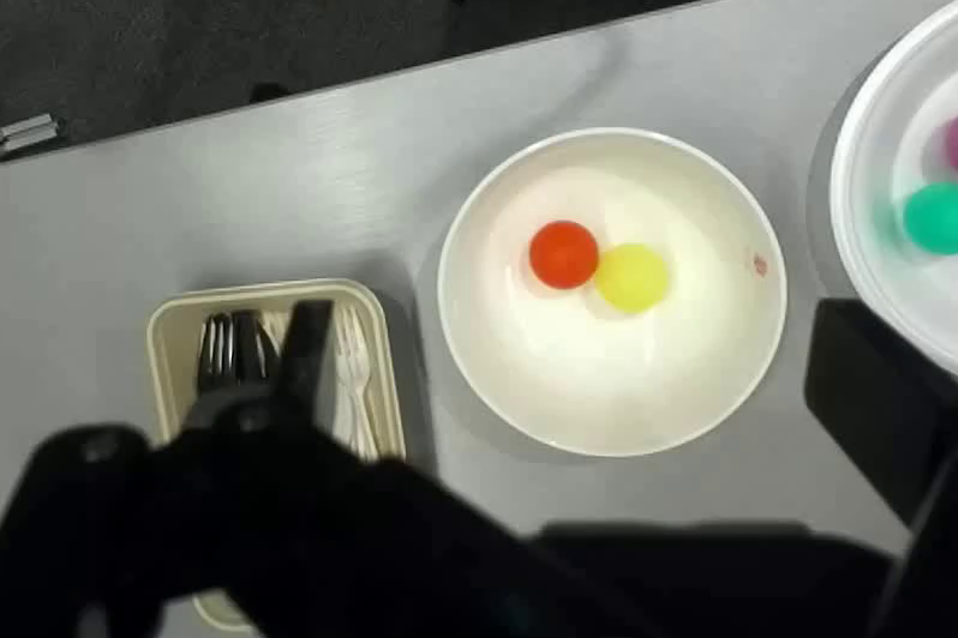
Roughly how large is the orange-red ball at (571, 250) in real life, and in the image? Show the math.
Real span ~ 3.8 cm
Edges: (533, 270), (594, 239)
Span in pixels = sqrt((594 - 533)**2 + (270 - 239)**2) = 68 px
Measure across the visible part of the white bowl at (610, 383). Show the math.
Real span ~ 17.9 cm
Edges: (438, 292), (785, 292)
Span in pixels = 785 - 438 = 347 px
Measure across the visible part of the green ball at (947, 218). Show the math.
Real span ~ 3.8 cm
Edges: (947, 182), (947, 254)
Span in pixels = 254 - 182 = 72 px
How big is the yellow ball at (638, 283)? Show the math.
Real span ~ 3.9 cm
Edges: (607, 252), (657, 302)
Span in pixels = sqrt((657 - 607)**2 + (302 - 252)**2) = 71 px
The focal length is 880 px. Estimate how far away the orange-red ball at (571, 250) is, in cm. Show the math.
Depth = focal length * real span / span in pixels = 880 * 3.8 / 68 = 49.2 cm
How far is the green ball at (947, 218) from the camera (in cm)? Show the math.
Depth = focal length * real span / span in pixels = 880 * 3.8 / 72 = 46.4 cm
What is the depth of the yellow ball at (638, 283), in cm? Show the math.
Depth = focal length * real span / span in pixels = 880 * 3.9 / 71 = 48.3 cm
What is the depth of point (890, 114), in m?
0.484
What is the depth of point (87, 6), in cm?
143.4
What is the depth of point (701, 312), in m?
0.508
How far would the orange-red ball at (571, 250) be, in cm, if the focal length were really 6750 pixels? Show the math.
Depth = focal length * real span / span in pixels = 6750 * 3.8 / 68 = 377.2 cm
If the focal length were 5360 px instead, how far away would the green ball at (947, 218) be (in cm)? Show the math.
Depth = focal length * real span / span in pixels = 5360 * 3.8 / 72 = 282.9 cm
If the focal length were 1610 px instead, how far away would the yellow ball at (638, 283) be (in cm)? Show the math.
Depth = focal length * real span / span in pixels = 1610 * 3.9 / 71 = 88.4 cm
